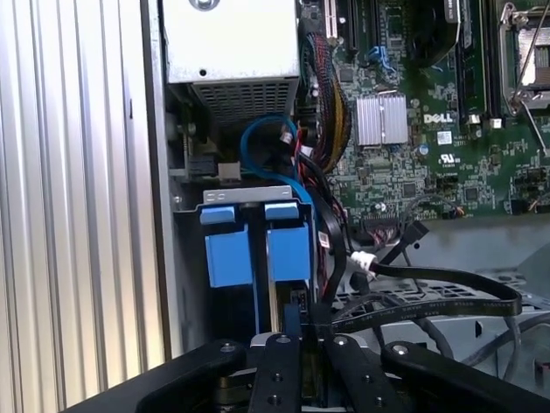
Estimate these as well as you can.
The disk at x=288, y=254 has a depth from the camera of 17.2 centimeters.
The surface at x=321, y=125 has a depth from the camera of 24.6 centimeters.
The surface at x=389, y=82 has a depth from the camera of 30.8 centimeters.
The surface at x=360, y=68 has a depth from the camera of 30.7 centimeters.
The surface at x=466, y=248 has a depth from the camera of 32.5 centimeters.
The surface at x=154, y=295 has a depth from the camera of 32.4 centimeters.
